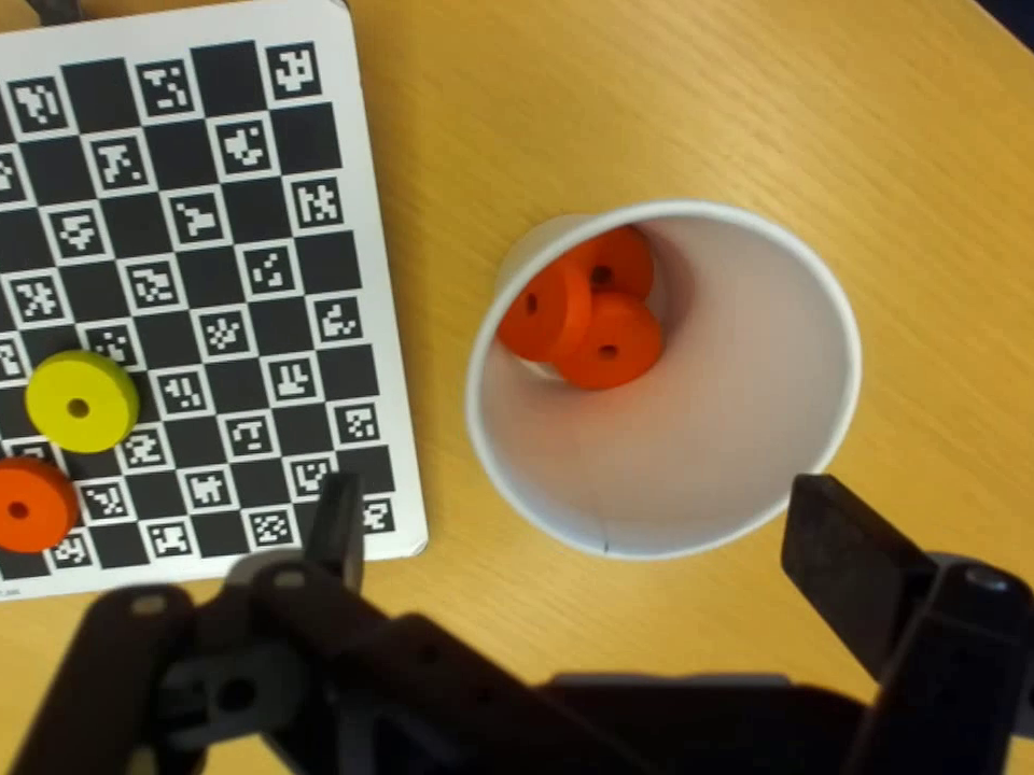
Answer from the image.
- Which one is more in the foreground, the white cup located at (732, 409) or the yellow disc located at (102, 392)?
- Pretty sure it's the white cup.
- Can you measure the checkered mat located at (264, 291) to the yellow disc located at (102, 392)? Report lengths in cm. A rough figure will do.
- I'd say 7 cm.
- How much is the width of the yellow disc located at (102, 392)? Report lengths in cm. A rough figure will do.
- Looks like 4 cm.
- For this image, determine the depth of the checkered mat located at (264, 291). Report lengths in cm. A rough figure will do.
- I'd say 27 cm.
